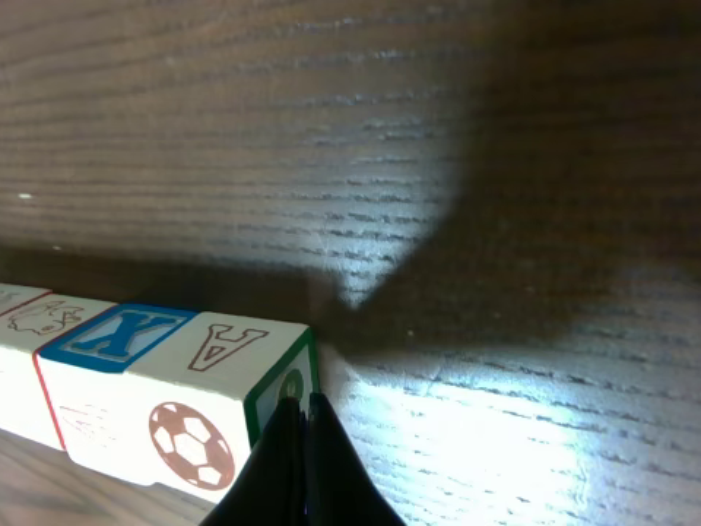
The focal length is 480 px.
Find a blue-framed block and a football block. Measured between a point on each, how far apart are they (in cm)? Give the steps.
Blue-framed block: pixel (108, 342), depth ≈ 11.1 cm
Football block: pixel (170, 379), depth ≈ 9.3 cm
Offset across the image ≈ 1.9 cm
Depth offset = 11.1 − 9.3 = 1.8 cm
Total distance = √(offset across the image² + depth offset²) = √(1.9² + 1.8²) = 2.6 cm
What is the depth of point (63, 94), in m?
0.12
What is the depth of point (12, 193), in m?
0.14
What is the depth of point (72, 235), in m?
0.14
